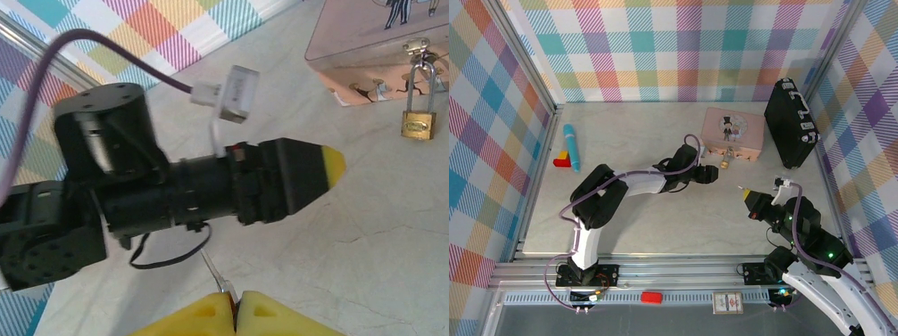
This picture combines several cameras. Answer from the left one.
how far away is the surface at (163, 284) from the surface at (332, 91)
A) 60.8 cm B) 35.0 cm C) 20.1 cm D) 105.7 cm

B

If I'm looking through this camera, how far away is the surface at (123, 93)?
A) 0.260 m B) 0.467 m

A

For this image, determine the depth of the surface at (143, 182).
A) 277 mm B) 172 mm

A

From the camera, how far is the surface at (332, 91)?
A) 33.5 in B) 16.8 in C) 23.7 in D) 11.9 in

B

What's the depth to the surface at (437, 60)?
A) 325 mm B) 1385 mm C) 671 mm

A

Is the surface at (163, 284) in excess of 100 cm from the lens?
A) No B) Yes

A

